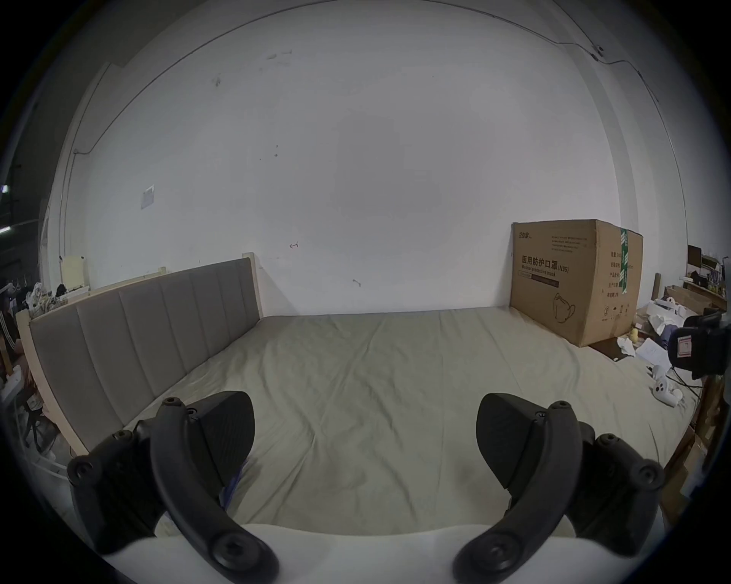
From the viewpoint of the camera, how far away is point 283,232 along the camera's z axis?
1.104m

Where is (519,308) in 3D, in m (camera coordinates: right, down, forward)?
(0.874, 0.091, 1.036)

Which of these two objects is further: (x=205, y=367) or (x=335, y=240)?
(x=335, y=240)

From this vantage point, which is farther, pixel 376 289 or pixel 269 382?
pixel 376 289

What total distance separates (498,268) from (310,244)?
3.545 feet

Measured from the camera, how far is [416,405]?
0.456 metres

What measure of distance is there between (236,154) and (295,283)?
0.902 m

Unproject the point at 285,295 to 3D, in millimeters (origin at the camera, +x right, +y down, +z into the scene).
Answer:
(-460, 13, 1188)

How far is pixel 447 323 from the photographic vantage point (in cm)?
94.3

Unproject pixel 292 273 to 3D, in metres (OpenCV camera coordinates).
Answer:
(-0.406, -0.106, 1.158)

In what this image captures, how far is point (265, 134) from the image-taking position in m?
0.961

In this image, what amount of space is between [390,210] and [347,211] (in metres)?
0.221

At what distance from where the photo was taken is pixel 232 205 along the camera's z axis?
3.502 ft

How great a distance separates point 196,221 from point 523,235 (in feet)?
6.491

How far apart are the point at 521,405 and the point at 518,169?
1.459 metres

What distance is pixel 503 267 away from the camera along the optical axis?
1104mm

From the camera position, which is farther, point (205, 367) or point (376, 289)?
point (376, 289)

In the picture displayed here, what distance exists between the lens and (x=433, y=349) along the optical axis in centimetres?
71.5

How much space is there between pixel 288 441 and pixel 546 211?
1.661 m

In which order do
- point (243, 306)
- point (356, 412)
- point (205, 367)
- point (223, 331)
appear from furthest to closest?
1. point (243, 306)
2. point (223, 331)
3. point (205, 367)
4. point (356, 412)

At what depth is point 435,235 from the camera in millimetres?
1083

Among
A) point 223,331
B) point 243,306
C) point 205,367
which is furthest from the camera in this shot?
point 243,306

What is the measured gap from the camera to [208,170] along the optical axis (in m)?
1.009
